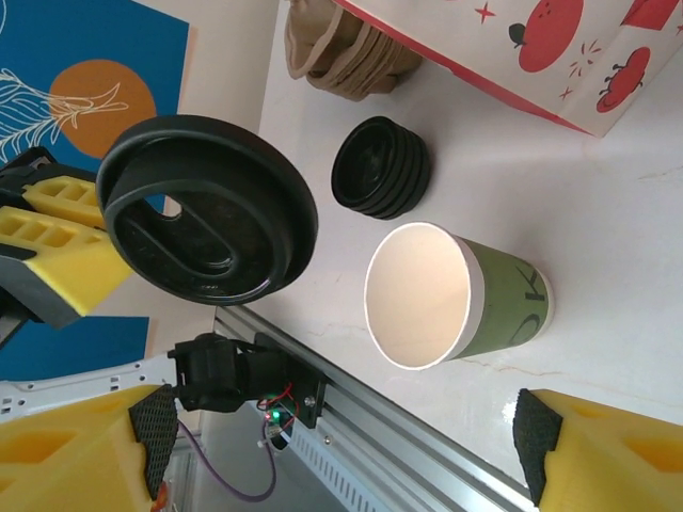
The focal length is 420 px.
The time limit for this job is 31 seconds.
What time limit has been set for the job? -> 31 seconds
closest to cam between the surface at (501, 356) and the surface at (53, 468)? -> The surface at (53, 468) is the nearer one.
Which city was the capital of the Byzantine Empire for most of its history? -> Constantinople was its capital for most of its history.
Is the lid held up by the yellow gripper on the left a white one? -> No, the lid held by that gripper is black.
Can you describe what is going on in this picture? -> A yellow robot gripper holds a black lid near a pale work surface with an open paper cup, a stack of black round items, a brown stack and a red and white patterned container.
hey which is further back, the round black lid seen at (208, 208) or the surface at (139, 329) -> I think the surface at (139, 329).
